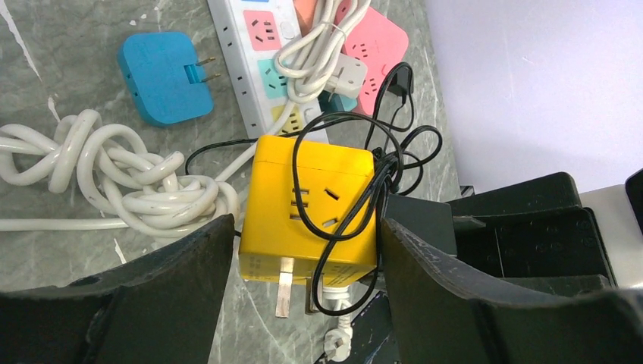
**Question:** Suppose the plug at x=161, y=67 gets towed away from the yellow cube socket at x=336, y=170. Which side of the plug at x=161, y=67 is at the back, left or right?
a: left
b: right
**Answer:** b

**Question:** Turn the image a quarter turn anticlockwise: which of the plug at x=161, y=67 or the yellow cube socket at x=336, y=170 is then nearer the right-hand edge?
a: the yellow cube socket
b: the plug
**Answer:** a

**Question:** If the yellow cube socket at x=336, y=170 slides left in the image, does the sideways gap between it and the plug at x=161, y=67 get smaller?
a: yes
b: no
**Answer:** a

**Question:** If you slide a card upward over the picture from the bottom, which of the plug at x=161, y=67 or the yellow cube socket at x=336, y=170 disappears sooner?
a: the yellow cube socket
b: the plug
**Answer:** a

